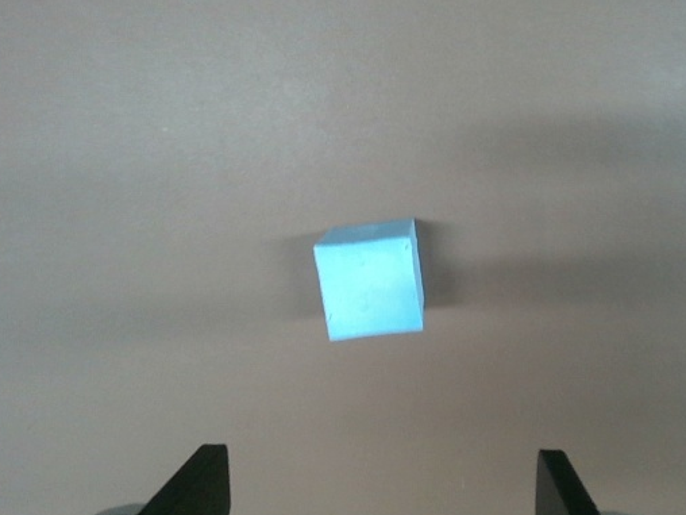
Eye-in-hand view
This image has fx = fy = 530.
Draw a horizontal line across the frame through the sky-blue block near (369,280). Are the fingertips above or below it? In the frame, the fingertips are below the sky-blue block near (369,280).
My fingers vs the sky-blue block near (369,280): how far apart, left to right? Approximately 18 millimetres left.
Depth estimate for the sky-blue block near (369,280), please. Estimated at 315 millimetres.
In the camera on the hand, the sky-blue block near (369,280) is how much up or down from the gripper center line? I'd say 49 millimetres up.
